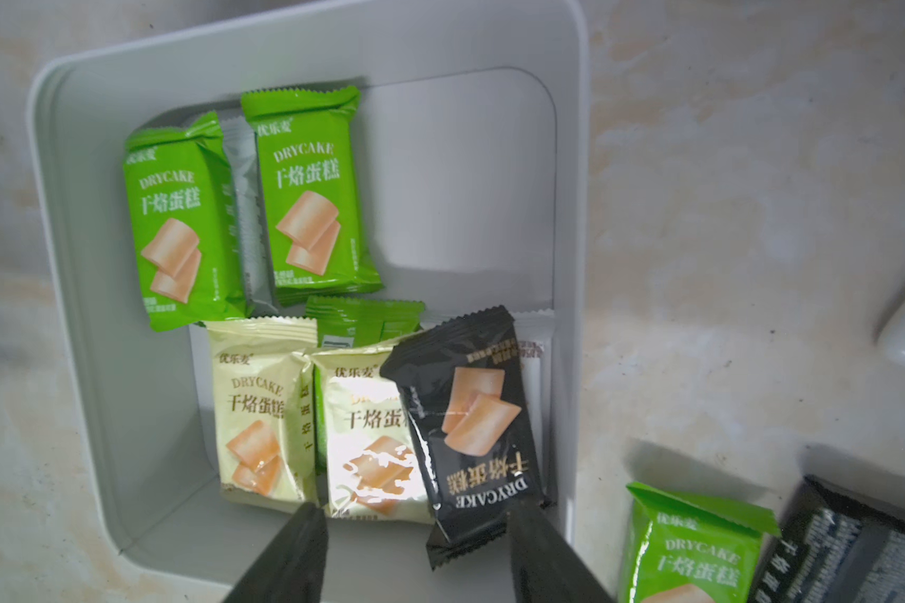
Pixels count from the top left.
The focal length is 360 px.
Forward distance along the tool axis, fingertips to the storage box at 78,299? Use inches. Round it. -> 2 inches
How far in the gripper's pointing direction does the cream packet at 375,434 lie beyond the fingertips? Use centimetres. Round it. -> 4 centimetres
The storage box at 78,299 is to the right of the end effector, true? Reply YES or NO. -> NO
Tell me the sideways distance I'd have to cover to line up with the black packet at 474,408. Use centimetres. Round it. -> Right by 2 centimetres
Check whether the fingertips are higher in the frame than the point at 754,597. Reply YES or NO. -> YES
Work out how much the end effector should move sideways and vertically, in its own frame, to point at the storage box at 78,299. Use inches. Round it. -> Left by 5 inches / up by 1 inch
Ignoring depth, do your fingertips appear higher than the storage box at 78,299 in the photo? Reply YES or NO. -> NO
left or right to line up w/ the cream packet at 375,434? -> Left
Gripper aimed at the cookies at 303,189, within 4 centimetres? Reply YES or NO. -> NO
